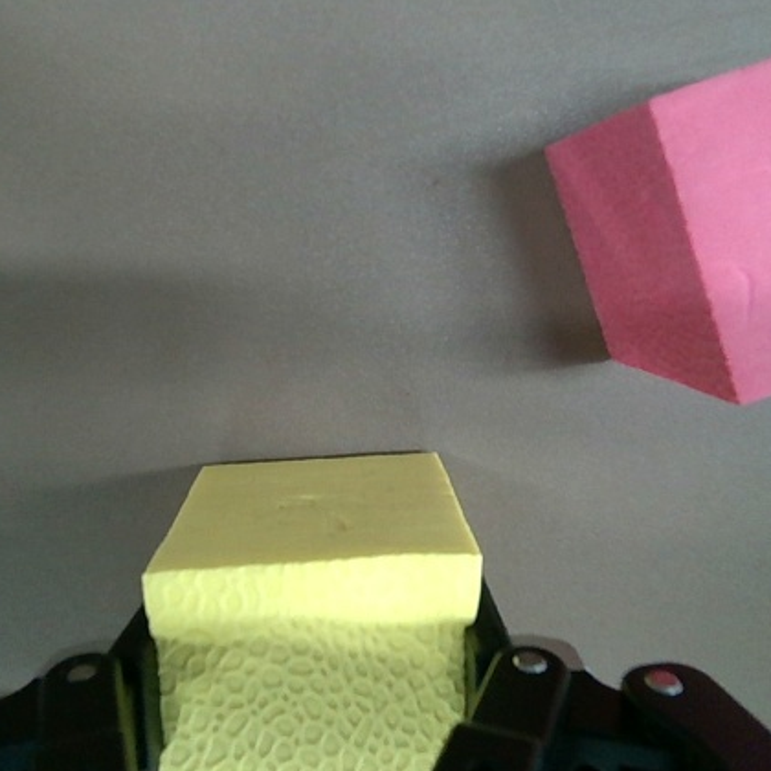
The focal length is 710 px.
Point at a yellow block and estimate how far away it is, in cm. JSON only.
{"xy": [314, 582], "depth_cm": 12.4}
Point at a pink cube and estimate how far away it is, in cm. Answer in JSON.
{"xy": [759, 215], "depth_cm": 12.7}
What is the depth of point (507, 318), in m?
0.19
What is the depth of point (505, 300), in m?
0.18
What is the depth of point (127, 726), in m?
0.10
